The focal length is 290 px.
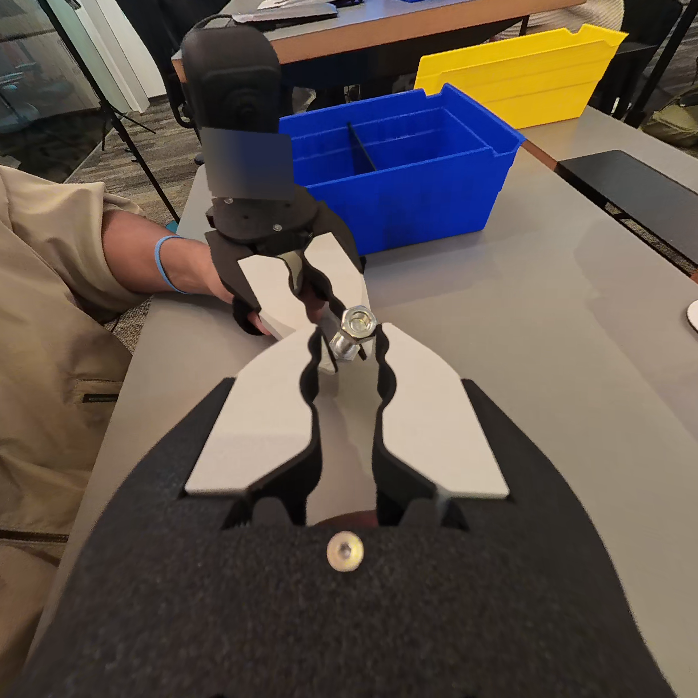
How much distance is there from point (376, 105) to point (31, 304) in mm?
465

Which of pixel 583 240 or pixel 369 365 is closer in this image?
pixel 369 365

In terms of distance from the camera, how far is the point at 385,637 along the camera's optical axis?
0.133ft

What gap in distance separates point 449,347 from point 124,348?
385 mm

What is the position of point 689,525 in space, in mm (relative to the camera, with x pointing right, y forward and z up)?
(211, 182, -110)

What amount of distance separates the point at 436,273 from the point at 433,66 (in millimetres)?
431

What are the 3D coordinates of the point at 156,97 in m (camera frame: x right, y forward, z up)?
(-2.529, 3.855, 3.309)

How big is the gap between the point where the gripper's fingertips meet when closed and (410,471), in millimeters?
87

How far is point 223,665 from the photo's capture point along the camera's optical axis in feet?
0.125

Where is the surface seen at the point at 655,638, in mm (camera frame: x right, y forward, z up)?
(164, 156, -155)

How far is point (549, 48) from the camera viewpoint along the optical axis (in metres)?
0.511

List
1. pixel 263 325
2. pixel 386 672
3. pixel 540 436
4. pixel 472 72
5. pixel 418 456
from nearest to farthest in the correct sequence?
pixel 386 672
pixel 418 456
pixel 263 325
pixel 540 436
pixel 472 72

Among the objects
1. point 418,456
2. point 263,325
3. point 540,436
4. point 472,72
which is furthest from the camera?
point 472,72

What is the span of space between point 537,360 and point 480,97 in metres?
0.470

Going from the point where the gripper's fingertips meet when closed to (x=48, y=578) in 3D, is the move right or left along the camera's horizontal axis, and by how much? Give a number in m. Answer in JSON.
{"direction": "left", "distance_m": 0.253}

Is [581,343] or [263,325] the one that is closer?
[263,325]

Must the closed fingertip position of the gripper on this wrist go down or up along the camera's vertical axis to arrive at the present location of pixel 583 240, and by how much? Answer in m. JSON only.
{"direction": "up", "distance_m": 0.117}

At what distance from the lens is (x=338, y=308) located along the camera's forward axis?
0.184 metres

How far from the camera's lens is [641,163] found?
417 mm

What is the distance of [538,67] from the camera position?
1.470 ft

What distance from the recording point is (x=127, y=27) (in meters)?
3.297

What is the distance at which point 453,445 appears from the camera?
0.072 metres

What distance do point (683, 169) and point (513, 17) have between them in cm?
40.3

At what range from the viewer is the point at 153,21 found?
4.998 ft

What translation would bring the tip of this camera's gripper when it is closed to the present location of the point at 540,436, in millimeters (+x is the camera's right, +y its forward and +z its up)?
(146, 80, -76)

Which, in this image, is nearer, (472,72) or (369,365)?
(369,365)

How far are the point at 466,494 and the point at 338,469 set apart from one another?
17.9 centimetres
